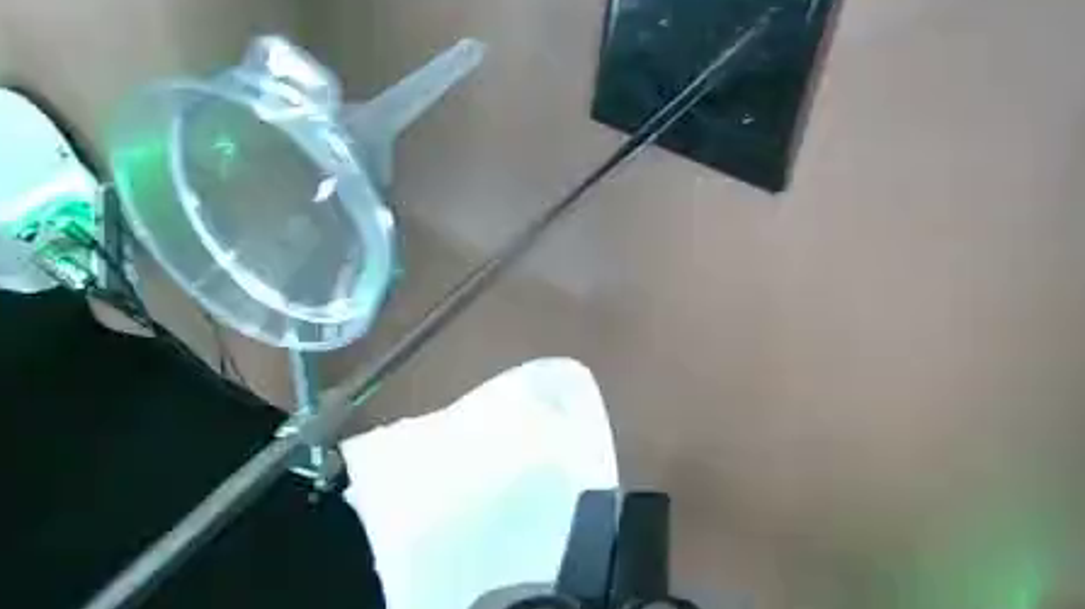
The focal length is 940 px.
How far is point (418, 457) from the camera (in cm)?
17.4
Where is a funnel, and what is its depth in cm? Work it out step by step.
Pixel: (248, 175)
Edge pixels: (133, 96), (383, 197)
Span in the image = sqrt((383 - 133)^2 + (197 - 96)^2) = 270 px
Real span ≈ 7.3 cm
Distance from the camera = focal length * real span / span in the image = 940 * 7.3 / 270 = 25.4 cm
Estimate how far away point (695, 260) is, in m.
0.634
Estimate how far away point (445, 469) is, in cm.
17.2
